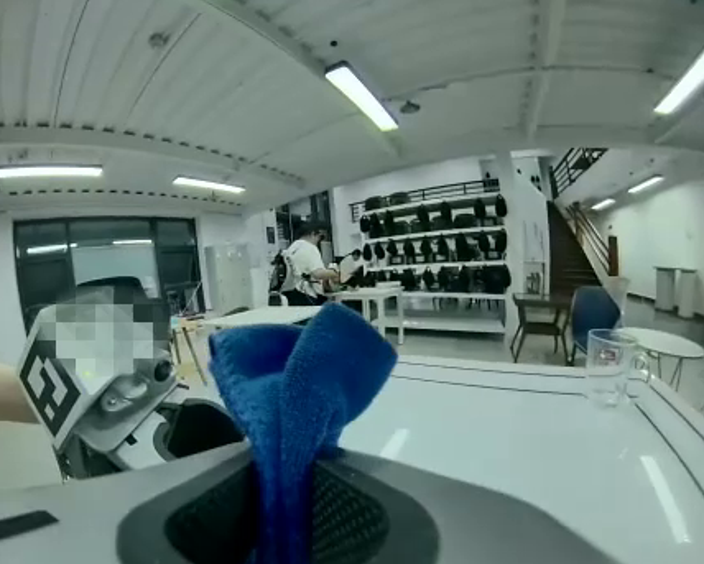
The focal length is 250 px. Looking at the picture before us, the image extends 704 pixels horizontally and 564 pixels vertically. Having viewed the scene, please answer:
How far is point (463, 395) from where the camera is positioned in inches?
14.51

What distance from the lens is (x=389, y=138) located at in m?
3.472

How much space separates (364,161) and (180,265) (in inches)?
163.03

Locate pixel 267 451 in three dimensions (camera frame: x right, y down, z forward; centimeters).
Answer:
(-2.7, 5.8, 6.9)

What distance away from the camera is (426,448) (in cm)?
25.5

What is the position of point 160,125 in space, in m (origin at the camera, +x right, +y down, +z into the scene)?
(-1.994, -1.885, 2.082)

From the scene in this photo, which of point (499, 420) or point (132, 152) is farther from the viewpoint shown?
point (132, 152)

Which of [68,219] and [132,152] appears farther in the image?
[68,219]

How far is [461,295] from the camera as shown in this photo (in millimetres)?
3293

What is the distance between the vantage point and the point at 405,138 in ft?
11.908

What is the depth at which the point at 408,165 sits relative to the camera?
13.105ft

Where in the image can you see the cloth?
(295, 402)

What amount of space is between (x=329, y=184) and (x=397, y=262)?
2027 mm

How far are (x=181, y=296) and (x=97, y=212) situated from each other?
7.768 feet

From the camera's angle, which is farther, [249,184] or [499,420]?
[249,184]

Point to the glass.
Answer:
(607, 365)

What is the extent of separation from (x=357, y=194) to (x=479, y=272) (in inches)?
159.31

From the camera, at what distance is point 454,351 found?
2954mm

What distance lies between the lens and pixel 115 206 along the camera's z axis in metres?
3.304
